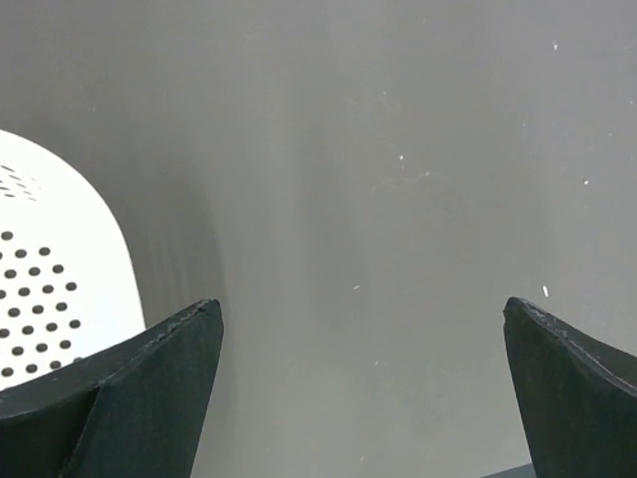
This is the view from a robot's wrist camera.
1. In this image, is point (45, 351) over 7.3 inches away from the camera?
Yes
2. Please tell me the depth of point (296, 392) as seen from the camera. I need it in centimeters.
The camera is 31.6 centimeters from point (296, 392).
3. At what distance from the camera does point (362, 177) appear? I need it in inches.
About 13.1 inches.
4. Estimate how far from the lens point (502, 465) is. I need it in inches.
Maybe 13.3 inches.
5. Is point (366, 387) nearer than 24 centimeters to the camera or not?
No
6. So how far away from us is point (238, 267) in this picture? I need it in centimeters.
About 31.5 centimeters.
